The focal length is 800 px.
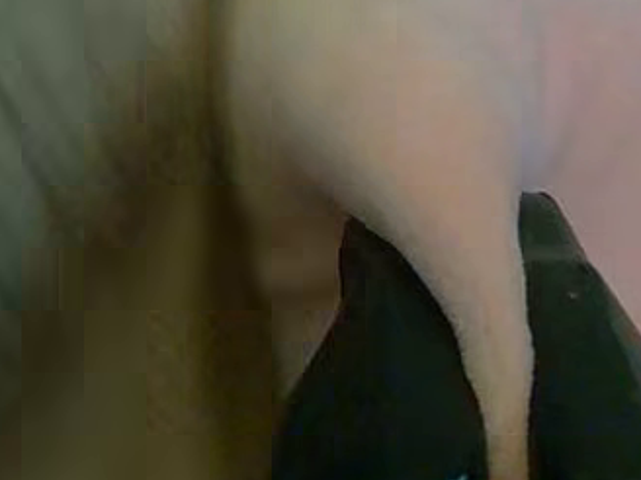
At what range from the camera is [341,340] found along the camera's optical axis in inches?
2.56

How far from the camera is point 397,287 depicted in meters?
0.07

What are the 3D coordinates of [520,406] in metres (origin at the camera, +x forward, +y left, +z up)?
(0.062, -0.016, -0.013)

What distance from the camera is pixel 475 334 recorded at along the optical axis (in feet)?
0.21

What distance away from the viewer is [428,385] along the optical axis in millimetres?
61

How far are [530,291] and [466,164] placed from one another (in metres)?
0.01

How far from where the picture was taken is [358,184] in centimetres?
6.9

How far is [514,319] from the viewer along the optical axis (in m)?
0.06

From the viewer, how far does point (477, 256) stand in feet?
0.21

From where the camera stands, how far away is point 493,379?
63 mm

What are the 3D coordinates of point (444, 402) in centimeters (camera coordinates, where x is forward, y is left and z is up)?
(6.1, -0.9, -1.2)

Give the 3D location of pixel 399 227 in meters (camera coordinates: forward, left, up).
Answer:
(0.066, -0.007, 0.001)

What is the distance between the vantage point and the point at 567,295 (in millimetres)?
65

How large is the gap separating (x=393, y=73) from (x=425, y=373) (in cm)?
3.1
